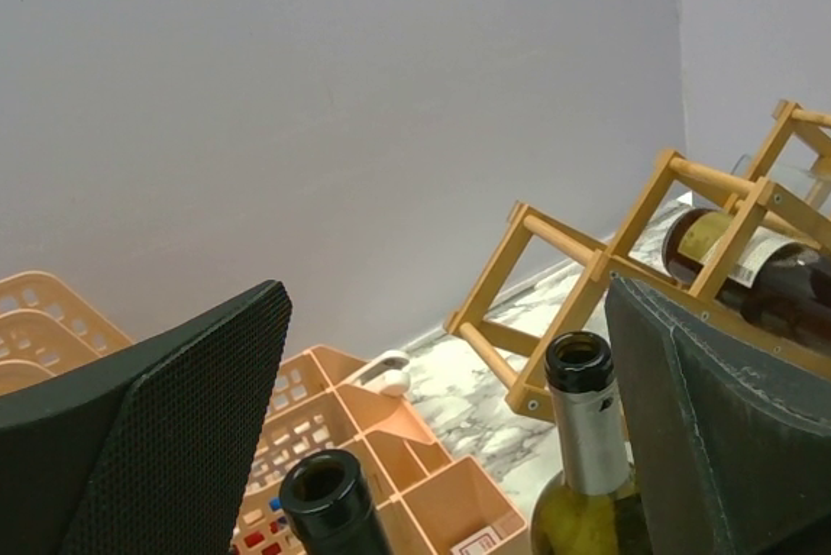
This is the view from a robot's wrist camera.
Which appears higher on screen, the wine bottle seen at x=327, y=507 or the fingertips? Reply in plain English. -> In the image, the fingertips appear higher than the wine bottle seen at x=327, y=507.
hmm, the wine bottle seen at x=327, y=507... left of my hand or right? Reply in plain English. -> Left!
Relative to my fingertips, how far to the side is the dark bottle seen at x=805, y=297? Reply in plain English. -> 25.2 cm right, approximately.
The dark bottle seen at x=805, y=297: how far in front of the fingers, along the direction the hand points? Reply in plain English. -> 16.7 cm or so.
